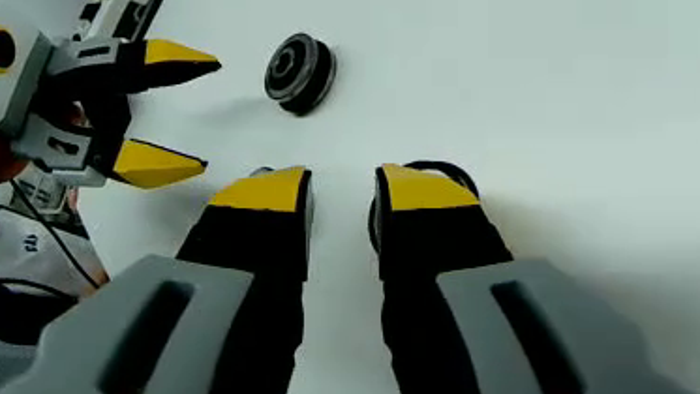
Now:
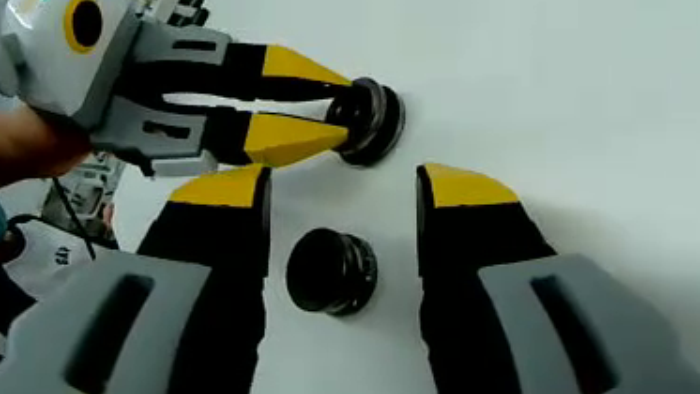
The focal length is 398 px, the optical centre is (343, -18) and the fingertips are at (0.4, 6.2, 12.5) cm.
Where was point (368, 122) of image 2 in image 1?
[301, 71]
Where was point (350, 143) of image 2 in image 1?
[287, 91]
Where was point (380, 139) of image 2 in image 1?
[312, 87]
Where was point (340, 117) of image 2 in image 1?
[277, 69]
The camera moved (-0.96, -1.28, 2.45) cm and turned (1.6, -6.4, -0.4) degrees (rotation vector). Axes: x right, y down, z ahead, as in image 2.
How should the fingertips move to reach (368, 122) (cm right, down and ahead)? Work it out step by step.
Match in image 1: (301, 71)
Lens distortion: too large to triangulate
Estimated depth: about 17.7 cm
Right of the camera: about 1.2 cm
Down from the camera: about 6.5 cm
Offset = (right, down, depth) - fingertips = (1.2, 6.5, 17.7) - (0.4, 6.2, 12.5) = (0.8, 0.3, 5.2) cm
Between the fingers? no
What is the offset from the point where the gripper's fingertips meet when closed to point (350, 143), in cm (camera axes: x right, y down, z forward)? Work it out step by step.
Match in image 1: (287, 91)
Lens distortion: too large to triangulate
Estimated depth: about 17.7 cm
Right of the camera: about 0.3 cm
Down from the camera: about 7.6 cm
Offset = (right, down, depth) - fingertips = (0.3, 7.6, 17.7) - (0.4, 6.2, 12.5) = (-0.1, 1.4, 5.2) cm
Between the fingers? no
